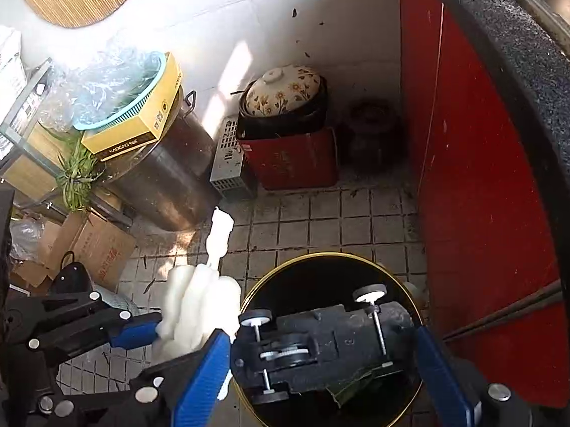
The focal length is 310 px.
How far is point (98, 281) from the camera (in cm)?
91.9
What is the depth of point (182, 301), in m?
0.166
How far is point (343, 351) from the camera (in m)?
0.113
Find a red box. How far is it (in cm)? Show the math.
Location: (292, 161)
Edge pixels: (250, 167), (336, 155)
Apparent size = sqrt((336 - 250)**2 + (167 - 155)**2) = 87 px
Real size ~ 26.4 cm
Distance from the camera = focal length * real size / apparent size = 310 * 26.4 / 87 = 94.1 cm
